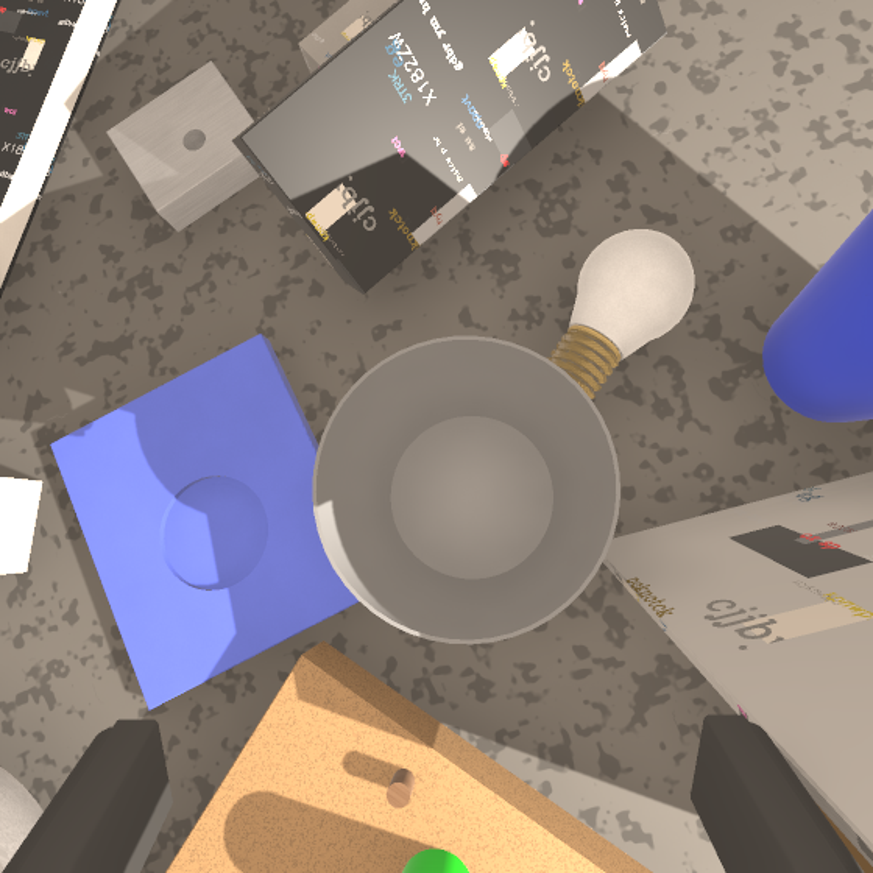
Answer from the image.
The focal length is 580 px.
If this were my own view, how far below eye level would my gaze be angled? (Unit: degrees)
79°

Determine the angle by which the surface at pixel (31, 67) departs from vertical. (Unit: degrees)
90°

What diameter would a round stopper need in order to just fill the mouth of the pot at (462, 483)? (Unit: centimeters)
9.9 centimeters

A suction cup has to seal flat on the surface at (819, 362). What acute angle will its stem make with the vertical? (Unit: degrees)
83°

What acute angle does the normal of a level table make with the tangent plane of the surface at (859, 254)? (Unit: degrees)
7°

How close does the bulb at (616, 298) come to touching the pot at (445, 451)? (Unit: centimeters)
0.9 centimeters

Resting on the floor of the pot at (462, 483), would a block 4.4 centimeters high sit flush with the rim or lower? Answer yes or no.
yes

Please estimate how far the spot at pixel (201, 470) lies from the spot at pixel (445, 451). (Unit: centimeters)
11.1 centimeters

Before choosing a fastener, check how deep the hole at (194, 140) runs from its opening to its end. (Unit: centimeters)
1.0 centimeters

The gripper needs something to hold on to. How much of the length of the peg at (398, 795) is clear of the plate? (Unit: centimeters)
1.2 centimeters

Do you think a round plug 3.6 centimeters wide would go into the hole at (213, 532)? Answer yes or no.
yes

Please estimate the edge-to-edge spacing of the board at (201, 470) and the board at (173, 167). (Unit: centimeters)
7.6 centimeters

